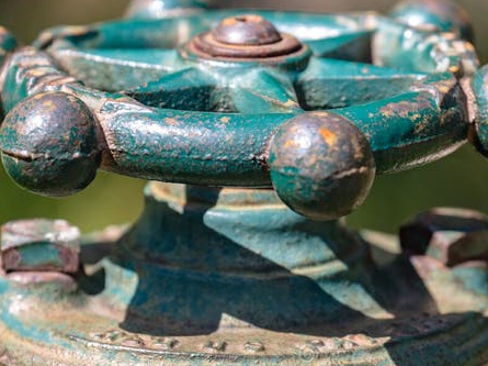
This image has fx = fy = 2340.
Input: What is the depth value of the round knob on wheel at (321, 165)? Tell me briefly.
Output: It's 23 inches away.
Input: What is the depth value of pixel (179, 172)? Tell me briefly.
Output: It's 24 inches away.
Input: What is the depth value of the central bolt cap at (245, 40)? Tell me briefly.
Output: It's 26 inches away.
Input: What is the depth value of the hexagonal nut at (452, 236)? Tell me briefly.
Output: It's 27 inches away.
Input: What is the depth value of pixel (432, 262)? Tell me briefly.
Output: It's 28 inches away.
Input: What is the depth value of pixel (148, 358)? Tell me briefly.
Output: It's 25 inches away.
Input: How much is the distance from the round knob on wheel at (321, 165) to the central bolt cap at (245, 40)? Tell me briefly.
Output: Straight line: 4 inches.
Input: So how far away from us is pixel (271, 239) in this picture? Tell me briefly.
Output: Estimated at 26 inches.
